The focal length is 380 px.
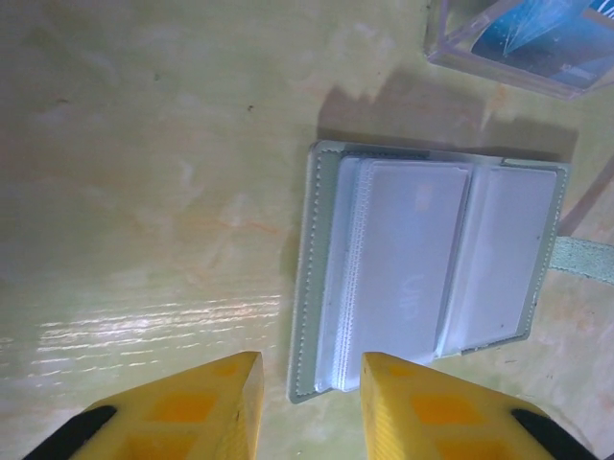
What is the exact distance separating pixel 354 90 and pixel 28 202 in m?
0.107

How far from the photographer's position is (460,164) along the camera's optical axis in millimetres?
154

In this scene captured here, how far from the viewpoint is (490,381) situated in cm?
23.3

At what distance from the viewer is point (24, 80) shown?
9.2 centimetres

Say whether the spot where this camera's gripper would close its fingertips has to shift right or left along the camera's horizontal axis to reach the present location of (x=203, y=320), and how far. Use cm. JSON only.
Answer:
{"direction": "left", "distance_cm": 3.7}

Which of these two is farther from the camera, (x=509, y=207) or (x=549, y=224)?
(x=549, y=224)

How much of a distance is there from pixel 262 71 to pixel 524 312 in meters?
0.195

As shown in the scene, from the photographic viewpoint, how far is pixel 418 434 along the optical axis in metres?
0.057

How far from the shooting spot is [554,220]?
204mm

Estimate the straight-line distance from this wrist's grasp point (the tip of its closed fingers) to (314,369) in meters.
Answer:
0.061

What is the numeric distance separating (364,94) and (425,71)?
0.099 feet

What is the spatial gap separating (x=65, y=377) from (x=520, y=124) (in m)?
0.213

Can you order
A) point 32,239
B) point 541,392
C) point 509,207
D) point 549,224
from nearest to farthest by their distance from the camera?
1. point 32,239
2. point 509,207
3. point 549,224
4. point 541,392

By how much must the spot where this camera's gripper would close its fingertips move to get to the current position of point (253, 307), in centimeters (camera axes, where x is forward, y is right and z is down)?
(4.4, -2.1, -0.1)

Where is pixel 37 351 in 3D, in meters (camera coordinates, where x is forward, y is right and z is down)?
(0.110, -0.079, 0.036)

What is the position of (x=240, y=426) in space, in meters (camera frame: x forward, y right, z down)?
(0.070, -0.012, 0.037)

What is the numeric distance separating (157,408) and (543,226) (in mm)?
204

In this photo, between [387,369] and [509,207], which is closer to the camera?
[387,369]

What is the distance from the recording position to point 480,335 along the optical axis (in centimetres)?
19.9

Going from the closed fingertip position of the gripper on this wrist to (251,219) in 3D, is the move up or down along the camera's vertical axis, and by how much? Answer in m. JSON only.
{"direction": "up", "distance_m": 0.033}

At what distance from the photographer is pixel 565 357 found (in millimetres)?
273

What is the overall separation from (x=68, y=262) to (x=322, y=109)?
0.306 feet

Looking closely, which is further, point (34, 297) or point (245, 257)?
point (245, 257)

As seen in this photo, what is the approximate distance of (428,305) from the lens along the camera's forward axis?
169 millimetres

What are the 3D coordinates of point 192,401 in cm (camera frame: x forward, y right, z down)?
(7.0, -2.1, 3.2)

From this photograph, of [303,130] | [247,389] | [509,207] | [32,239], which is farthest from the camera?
[509,207]

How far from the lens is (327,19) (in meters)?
0.123
